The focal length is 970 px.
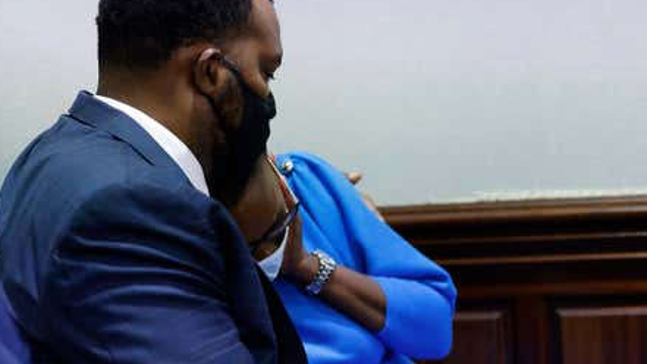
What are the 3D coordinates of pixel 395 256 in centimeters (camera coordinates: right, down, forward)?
(13, 13, 174)

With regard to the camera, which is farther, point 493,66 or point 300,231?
point 493,66

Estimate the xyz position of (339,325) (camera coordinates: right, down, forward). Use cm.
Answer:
(3, 24, 160)

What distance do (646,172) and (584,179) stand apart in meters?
0.15

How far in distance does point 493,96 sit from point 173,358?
1490 millimetres

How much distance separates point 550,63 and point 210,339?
151 cm

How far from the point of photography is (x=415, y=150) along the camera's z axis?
7.82 feet

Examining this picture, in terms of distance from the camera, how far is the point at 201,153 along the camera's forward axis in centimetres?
136

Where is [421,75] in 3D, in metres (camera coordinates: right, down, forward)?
(0.24, -0.26, 2.38)

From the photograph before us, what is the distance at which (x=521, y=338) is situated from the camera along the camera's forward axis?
229 centimetres

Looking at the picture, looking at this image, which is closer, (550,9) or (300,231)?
(300,231)

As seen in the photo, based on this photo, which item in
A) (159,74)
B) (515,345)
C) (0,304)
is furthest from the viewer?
(515,345)

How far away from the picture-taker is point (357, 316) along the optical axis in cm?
162

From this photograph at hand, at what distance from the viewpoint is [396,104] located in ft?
7.81

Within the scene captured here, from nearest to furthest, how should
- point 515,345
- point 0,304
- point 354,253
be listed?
point 0,304 < point 354,253 < point 515,345

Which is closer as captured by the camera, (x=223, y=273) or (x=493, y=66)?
(x=223, y=273)

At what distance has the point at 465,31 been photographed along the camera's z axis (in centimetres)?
237

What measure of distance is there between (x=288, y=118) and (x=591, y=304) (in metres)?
0.86

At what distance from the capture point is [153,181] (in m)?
1.11

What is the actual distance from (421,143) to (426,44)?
240mm

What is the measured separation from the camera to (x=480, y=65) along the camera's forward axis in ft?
7.74

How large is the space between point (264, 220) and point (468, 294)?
93 centimetres

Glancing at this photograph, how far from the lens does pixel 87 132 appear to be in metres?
1.26
